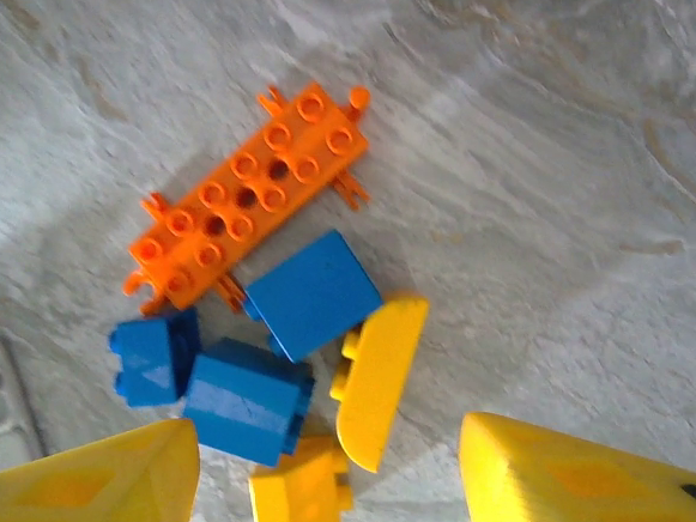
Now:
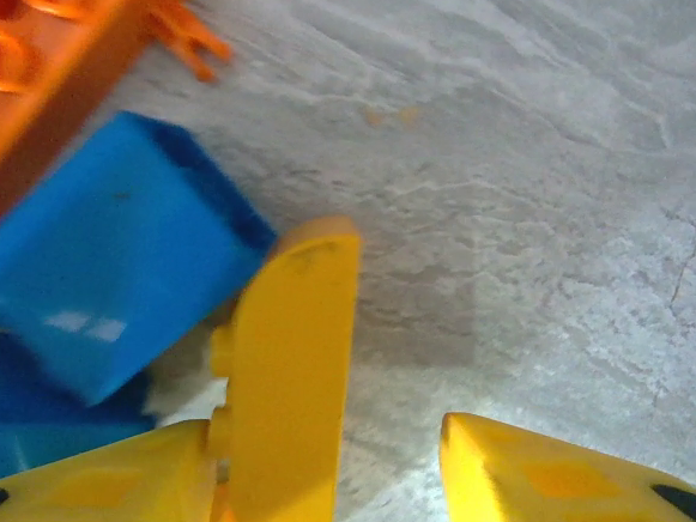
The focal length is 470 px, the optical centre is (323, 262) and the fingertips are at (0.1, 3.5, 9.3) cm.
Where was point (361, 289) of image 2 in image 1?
[423, 328]
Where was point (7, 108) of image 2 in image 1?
[268, 219]
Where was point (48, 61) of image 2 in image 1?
[291, 200]
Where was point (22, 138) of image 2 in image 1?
[269, 232]
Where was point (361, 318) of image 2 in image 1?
[419, 345]
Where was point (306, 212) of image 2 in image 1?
[396, 282]
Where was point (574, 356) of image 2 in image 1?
[542, 383]
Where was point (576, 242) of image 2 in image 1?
[544, 316]
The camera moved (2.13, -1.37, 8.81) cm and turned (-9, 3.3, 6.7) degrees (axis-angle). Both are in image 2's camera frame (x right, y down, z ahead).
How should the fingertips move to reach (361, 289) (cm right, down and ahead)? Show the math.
Match in image 1: (423, 328)
Lens distortion: small
Without the rotation = (423, 328) rotated by (9, -3.3, -6.7) degrees = (397, 243)
Parallax in y = 243 - 289 = -46 px
Pixels from centre = 243 - 262 = -19 px
Depth = (focal length * move down - pixels from centre * move ahead) / parallax = (470 * (-1.37) - (-19) * 8.81) / (-46) = (-643.9 - (-167.39)) / (-46) = -476.51 / (-46) = 10.4 cm
Right of the camera = (x - centre x) * depth / focal length = (361 - 323) * 10.4 / 470 = 0.8 cm
Down from the camera = (y - centre y) * depth / focal length = (289 - 262) * 10.4 / 470 = 0.6 cm
Offset = (right, down, depth) - fingertips = (0.8, 0.6, 10.4) - (0.1, 3.5, 9.3) = (0.7, -2.9, 1.1) cm
Would the fingertips close on that exact spot? no
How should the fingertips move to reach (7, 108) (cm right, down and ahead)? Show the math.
Match in image 1: (268, 219)
Lens distortion: small
Without the rotation = (268, 219) rotated by (9, -3.3, -6.7) degrees = (229, 151)
Parallax in x = 229 - 7 = 222 px
Pixels from centre = 229 - 323 = -94 px
Depth = (focal length * move right - pixels from centre * move ahead) / parallax = (470 * 2.13 - (-94) * 8.81) / 222 = (1001.1 - (-828.14)) / 222 = 1829.24 / 222 = 8.2 cm
Right of the camera = (x - centre x) * depth / focal length = (7 - 323) * 8.2 / 470 = -5.5 cm
Down from the camera = (y - centre y) * depth / focal length = (108 - 262) * 8.2 / 470 = -2.7 cm
Offset = (right, down, depth) - fingertips = (-5.5, -2.7, 8.2) - (0.1, 3.5, 9.3) = (-5.6, -6.2, -1.1) cm
Would the fingertips close on that exact spot? no
